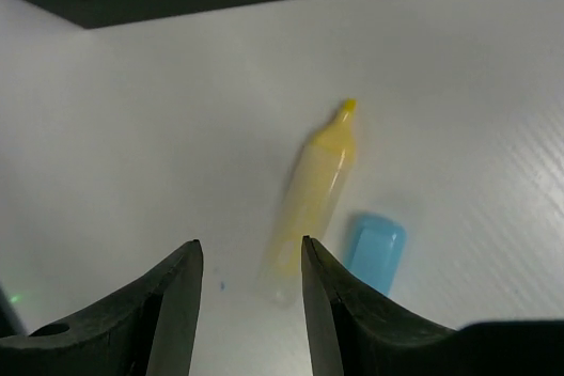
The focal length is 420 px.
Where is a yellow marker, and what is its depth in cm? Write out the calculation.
Pixel: (326, 160)
Edges: (269, 296), (352, 99)
Size in pixels = √((352 − 269)² + (296 − 99)²) = 214 px
Actual size ≈ 10.6 cm
Distance = focal length × actual size ÷ size in pixels = 420 × 10.6 ÷ 214 = 20.8 cm
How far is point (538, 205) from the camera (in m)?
0.18
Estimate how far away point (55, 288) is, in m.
0.26
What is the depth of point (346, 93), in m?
0.20
